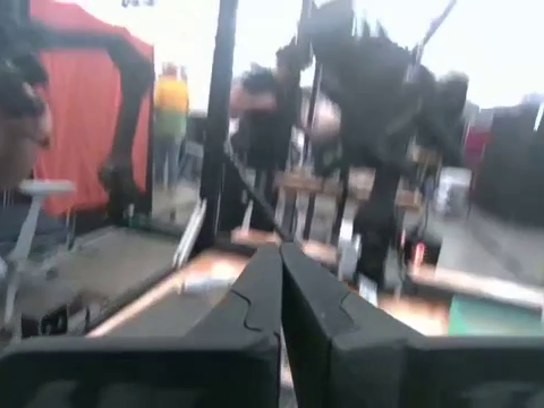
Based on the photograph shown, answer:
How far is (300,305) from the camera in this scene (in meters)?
0.079

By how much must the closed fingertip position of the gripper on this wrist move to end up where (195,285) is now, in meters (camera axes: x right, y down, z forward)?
(-0.133, 0.117, 0.501)

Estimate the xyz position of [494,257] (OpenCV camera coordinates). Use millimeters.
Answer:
(2160, 524, 3699)

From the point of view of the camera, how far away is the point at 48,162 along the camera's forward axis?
7.449 feet

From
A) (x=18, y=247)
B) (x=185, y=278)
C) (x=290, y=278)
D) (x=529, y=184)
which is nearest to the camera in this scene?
(x=290, y=278)

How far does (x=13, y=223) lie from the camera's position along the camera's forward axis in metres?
1.681

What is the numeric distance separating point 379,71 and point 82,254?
2.594 meters

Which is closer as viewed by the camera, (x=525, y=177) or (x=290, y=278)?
(x=290, y=278)

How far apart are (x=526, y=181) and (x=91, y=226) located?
15.515 ft

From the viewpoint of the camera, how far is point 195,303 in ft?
1.884

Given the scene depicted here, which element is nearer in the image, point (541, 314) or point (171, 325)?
point (171, 325)

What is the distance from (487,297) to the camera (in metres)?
0.719

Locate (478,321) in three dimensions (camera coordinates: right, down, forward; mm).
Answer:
(311, 177, 571)

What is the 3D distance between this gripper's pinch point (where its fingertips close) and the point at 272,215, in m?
0.662

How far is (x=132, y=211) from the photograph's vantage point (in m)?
0.879

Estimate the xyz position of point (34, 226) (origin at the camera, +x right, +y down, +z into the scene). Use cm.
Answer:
(-110.1, 10.3, 163.0)

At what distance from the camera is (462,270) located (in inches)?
128.17

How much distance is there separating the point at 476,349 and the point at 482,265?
12.850 ft

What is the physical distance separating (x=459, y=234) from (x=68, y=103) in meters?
4.270

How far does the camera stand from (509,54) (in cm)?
419.0

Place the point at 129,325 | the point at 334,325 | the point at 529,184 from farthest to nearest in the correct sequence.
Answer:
the point at 529,184 > the point at 129,325 > the point at 334,325

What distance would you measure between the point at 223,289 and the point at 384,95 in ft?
1.288

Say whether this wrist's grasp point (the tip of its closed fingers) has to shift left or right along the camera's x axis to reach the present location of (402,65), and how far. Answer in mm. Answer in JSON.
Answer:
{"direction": "right", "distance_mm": 141}

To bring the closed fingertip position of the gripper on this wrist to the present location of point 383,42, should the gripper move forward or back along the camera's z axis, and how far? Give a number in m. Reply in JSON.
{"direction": "forward", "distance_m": 0.320}

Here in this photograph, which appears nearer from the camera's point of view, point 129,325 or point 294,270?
point 294,270

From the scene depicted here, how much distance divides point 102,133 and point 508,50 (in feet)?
14.156

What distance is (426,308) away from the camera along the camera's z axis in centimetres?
67.4
